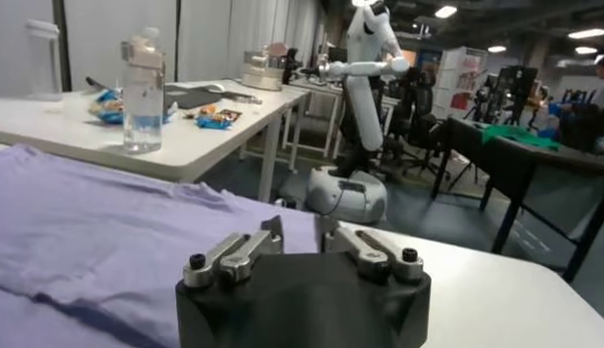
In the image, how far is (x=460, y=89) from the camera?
4648 millimetres

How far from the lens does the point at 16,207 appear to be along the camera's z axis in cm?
38.0

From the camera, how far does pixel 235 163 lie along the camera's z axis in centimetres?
302.1

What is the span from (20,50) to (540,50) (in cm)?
770.3

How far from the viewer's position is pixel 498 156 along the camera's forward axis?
2.02 meters

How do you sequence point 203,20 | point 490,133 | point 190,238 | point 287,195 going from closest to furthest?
point 190,238
point 490,133
point 287,195
point 203,20

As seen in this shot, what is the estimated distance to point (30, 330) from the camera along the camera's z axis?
233mm

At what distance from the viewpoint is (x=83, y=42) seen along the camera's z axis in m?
1.92

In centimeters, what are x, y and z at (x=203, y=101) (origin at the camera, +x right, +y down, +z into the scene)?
(-37.7, -27.4, 123.4)

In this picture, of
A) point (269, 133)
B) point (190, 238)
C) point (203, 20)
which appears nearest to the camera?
point (190, 238)

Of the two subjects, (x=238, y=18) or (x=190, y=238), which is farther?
(x=238, y=18)

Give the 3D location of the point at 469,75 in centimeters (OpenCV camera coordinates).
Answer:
(239.1, -140.6, 458.6)

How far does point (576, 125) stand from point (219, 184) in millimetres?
4262

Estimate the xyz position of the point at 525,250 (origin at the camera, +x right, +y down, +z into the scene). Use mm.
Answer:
(1609, 547, 2289)

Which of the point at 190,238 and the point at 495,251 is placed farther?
the point at 495,251

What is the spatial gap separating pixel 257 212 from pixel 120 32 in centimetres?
232.5

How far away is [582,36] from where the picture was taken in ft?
19.39

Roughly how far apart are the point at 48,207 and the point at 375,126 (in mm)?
1914

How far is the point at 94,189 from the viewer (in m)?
0.45

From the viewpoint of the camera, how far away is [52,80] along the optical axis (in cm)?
86.8

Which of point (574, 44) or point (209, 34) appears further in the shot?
point (574, 44)

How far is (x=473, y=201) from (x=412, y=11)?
476.4 cm

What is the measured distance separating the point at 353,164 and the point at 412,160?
1795mm
